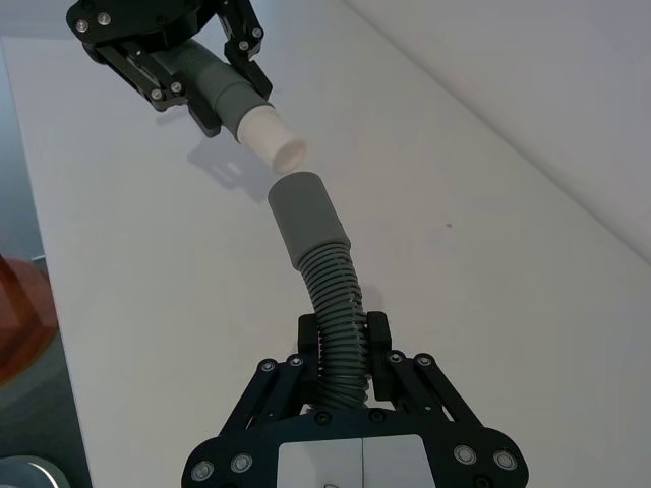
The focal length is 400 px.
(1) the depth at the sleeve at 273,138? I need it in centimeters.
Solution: 19.1 cm
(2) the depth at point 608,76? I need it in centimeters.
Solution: 36.6 cm
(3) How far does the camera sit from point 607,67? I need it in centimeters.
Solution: 36.3 cm
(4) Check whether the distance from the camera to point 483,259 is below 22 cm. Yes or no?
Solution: no
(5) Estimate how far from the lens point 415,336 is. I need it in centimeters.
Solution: 30.3 cm
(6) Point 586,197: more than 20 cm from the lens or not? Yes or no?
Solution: yes
